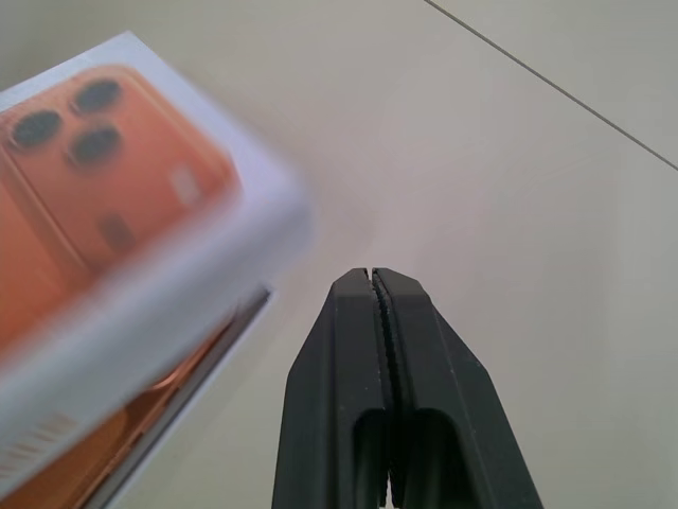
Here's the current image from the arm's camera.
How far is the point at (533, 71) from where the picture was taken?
21.6 centimetres from the camera.
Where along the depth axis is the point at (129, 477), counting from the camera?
It's 12.8 centimetres away.
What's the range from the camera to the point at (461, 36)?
About 21.2 centimetres from the camera.
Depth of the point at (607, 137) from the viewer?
21.5 centimetres.
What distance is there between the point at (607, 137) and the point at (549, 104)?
Looks like 3.6 centimetres.
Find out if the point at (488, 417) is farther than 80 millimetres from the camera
no
